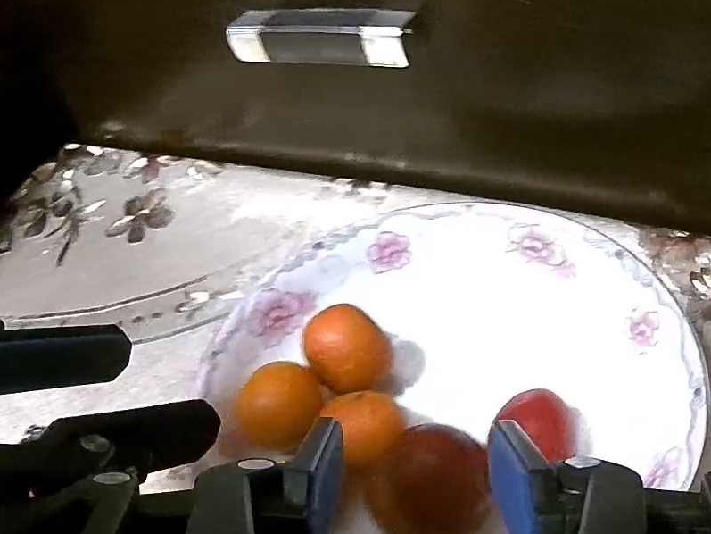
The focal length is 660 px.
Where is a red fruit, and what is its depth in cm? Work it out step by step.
Location: (539, 409)
Opposite edges: (514, 396), (573, 445)
Apparent size = √((573 − 514)² + (445 − 396)²) = 77 px
Actual size ≈ 2.5 cm
Depth = focal length × actual size / apparent size = 660 × 2.5 / 77 = 21.4 cm
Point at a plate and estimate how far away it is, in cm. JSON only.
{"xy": [494, 300], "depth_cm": 27.0}
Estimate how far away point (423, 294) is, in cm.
27.8
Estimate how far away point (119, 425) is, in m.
0.130
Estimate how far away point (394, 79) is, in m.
0.295
